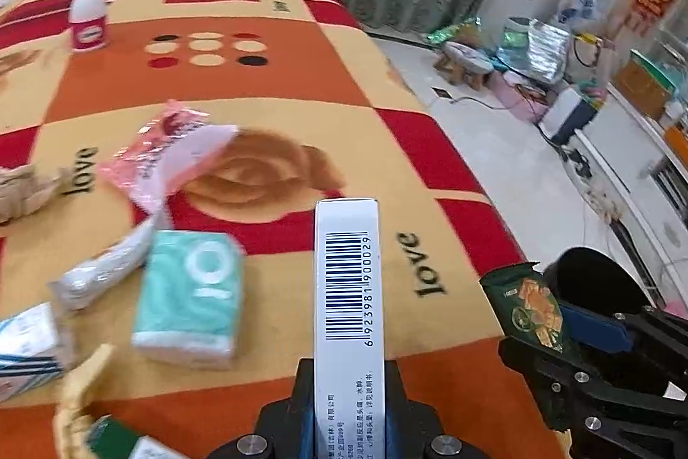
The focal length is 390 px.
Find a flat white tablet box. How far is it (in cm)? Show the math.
Position in the image: (349, 348)
Endpoints: (313, 411), (385, 410)
Size in pixels = √((385 - 313)² + (411 - 410)²) = 72 px
Actual size ≈ 1.8 cm
Distance = focal length · actual size / size in pixels = 390 · 1.8 / 72 = 9.8 cm
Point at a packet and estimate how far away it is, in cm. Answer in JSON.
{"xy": [528, 310], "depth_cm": 17.8}
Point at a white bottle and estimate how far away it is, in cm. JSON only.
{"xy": [88, 17], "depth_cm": 29.6}
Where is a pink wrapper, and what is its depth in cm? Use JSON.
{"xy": [164, 153], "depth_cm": 22.4}
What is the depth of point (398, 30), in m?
1.964
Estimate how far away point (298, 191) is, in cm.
28.1
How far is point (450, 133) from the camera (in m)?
1.361
